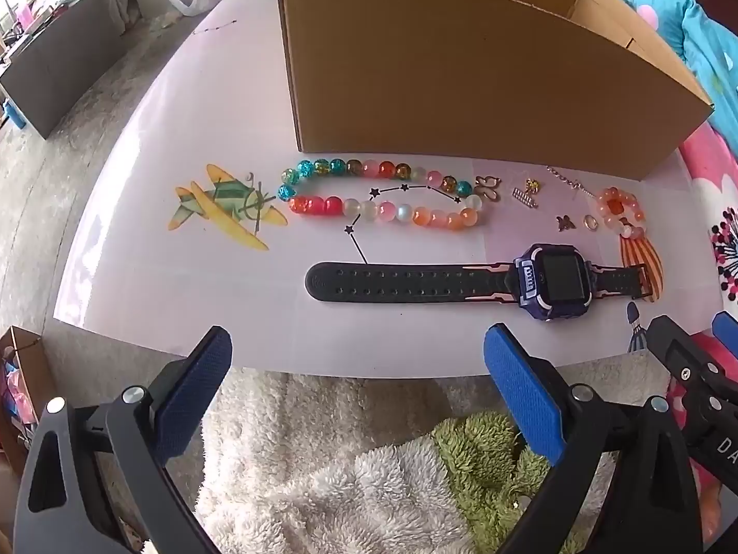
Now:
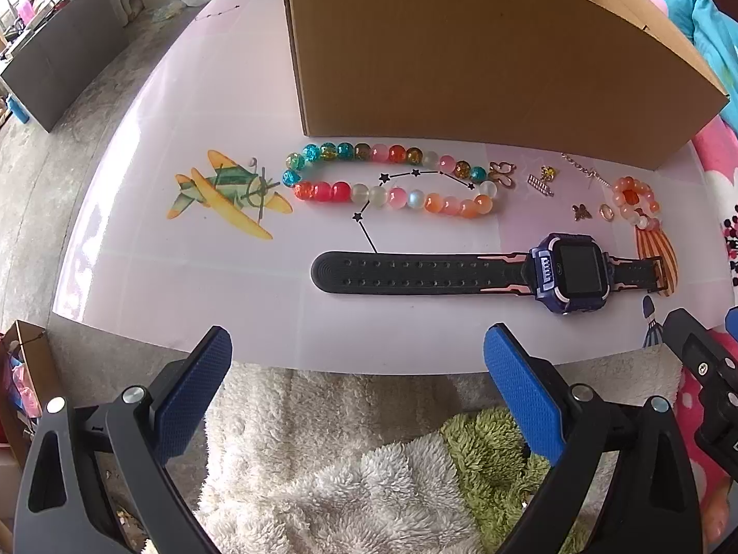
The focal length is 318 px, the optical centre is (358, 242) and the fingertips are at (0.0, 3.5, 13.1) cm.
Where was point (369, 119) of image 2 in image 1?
[360, 137]
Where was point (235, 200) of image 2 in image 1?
[233, 213]
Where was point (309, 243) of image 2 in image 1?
[302, 254]
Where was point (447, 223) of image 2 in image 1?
[434, 235]
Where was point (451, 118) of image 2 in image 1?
[436, 135]
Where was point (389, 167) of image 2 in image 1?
[379, 182]
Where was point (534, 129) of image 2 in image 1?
[516, 143]
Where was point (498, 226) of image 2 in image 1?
[483, 237]
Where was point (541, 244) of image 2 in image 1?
[524, 254]
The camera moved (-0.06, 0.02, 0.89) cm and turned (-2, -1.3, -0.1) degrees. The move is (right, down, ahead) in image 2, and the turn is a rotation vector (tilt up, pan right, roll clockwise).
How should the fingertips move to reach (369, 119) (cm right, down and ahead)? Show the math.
Match in image 1: (360, 137)
Lens distortion: small
Without the rotation = (360, 137) rotated by (2, 1.3, 0.1) degrees = (367, 125)
Shift in y = 125 - 119 = 6 px, too small to triangulate
Depth ≈ 15.9 cm
Right of the camera ≈ 0.6 cm
Down from the camera ≈ -6.4 cm
From the fingertips = (right, down, depth) - fingertips = (0.6, -6.4, 15.9) - (0.0, 3.5, 13.1) = (0.6, -9.9, 2.8) cm
Between the fingers? no
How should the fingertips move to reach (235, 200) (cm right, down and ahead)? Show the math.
Match in image 1: (233, 213)
Lens distortion: small
Without the rotation = (233, 213) rotated by (2, 1.3, 0.1) degrees = (241, 202)
Shift in x = 241 - 235 = 6 px, too small to triangulate
Depth ≈ 15.5 cm
Right of the camera ≈ -6.4 cm
Down from the camera ≈ -2.2 cm
From the fingertips = (right, down, depth) - fingertips = (-6.4, -2.2, 15.5) - (0.0, 3.5, 13.1) = (-6.4, -5.7, 2.4) cm
Between the fingers? no
